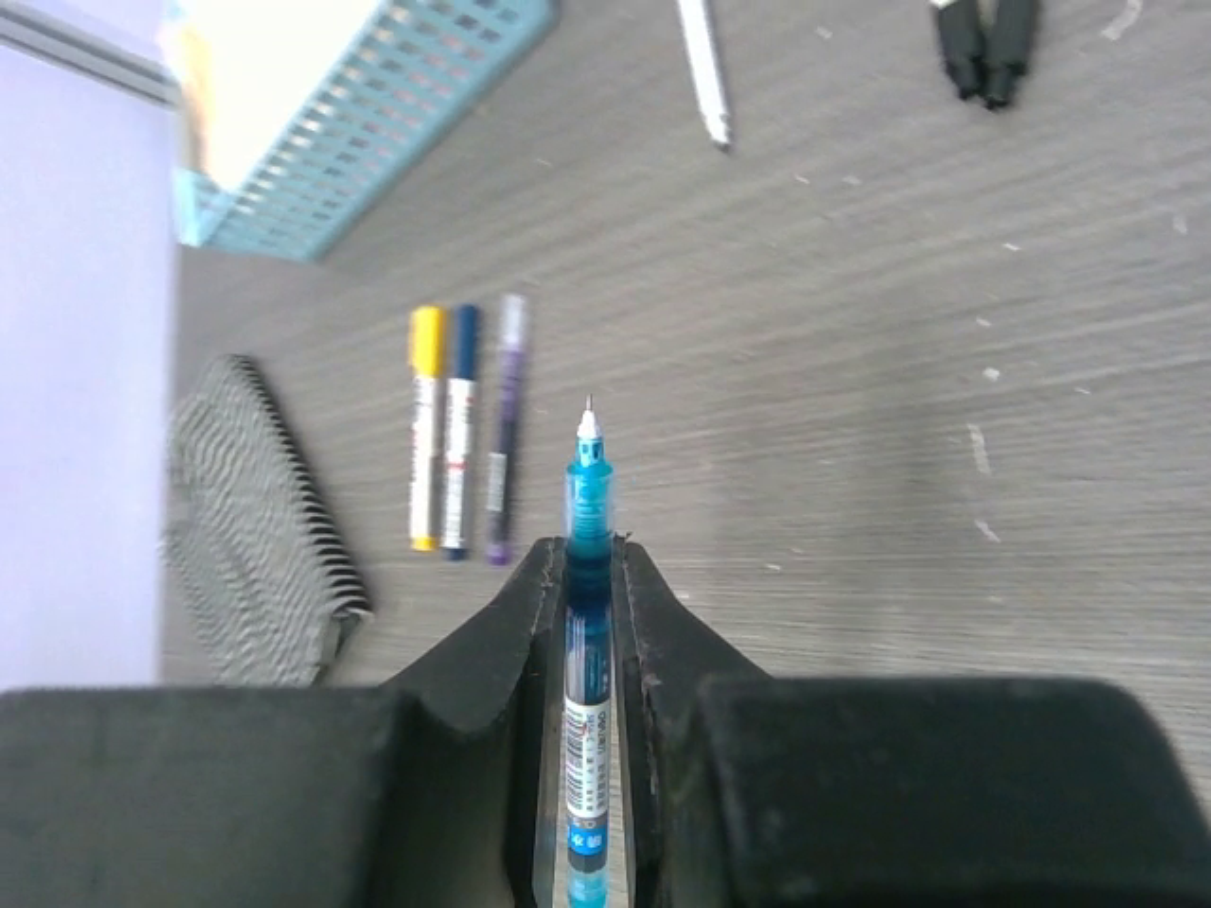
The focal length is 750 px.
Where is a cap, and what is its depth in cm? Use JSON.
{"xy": [426, 320], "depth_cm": 43.1}
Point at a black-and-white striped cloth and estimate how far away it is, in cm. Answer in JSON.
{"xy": [267, 577], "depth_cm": 54.1}
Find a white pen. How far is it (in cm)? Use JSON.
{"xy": [716, 122], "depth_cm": 31.3}
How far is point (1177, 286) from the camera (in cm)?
21.1
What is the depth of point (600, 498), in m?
0.14
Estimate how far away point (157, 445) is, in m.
0.76
